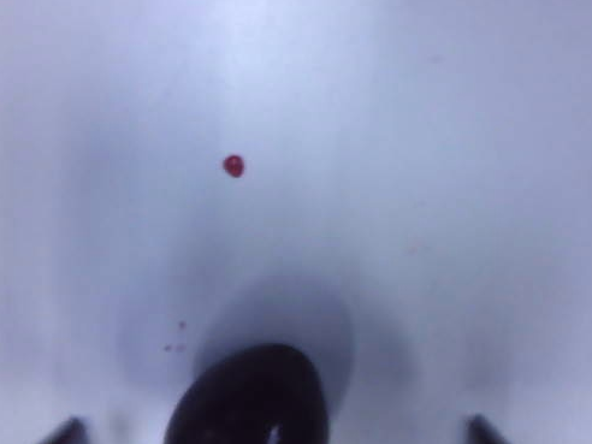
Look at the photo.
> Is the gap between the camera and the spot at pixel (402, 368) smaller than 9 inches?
yes
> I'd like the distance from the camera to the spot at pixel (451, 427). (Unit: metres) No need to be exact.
0.12 metres
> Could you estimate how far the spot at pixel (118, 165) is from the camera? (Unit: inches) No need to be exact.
4 inches
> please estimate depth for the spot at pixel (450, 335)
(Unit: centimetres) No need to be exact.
12 centimetres
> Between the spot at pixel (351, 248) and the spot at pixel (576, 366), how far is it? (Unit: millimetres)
55 millimetres
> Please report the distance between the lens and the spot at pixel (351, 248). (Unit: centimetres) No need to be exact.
11 centimetres
